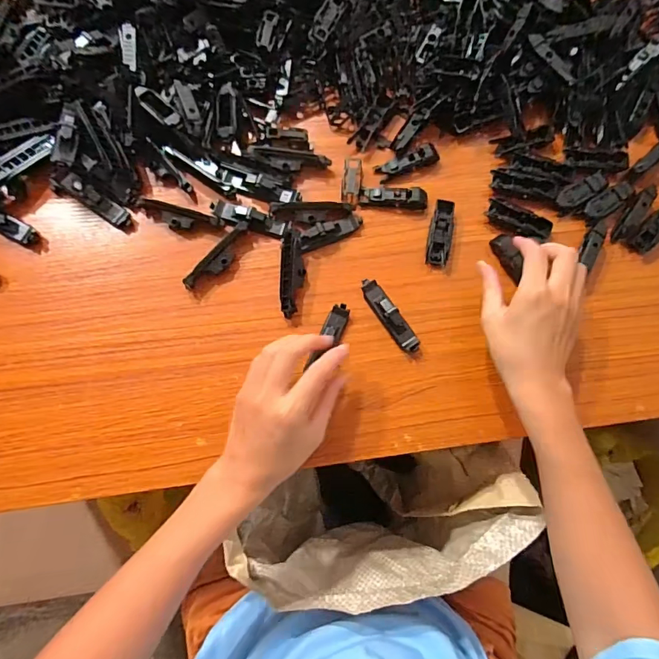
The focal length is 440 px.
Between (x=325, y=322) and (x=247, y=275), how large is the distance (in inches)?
3.48

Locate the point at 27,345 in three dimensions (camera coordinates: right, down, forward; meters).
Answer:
(-0.266, 0.016, 0.418)

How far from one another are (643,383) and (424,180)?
0.953 feet

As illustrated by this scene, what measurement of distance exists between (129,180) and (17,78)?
0.450 ft

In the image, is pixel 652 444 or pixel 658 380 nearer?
pixel 658 380

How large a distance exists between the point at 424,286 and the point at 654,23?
1.401ft

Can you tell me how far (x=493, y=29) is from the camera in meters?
0.45

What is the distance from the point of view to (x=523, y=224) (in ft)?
1.42

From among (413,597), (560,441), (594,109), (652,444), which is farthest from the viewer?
(652,444)

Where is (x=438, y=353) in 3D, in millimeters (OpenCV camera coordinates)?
(104, 23, 410)

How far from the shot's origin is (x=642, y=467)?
76.5 centimetres

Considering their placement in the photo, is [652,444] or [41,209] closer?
[41,209]

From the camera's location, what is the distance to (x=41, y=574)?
96.5 centimetres

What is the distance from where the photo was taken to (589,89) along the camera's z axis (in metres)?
0.44

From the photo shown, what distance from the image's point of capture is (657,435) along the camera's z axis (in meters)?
0.72

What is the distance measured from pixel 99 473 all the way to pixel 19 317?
16.0cm

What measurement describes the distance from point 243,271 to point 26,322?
195 mm

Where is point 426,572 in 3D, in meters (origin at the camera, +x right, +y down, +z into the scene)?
(0.097, 0.241, 0.428)

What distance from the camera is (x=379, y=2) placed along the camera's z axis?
0.45m

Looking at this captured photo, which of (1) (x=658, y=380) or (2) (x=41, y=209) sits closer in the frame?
(1) (x=658, y=380)

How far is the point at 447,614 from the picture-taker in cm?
45.5

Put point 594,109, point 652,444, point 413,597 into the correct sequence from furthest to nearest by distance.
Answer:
point 652,444 → point 594,109 → point 413,597

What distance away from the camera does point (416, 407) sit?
15.77 inches
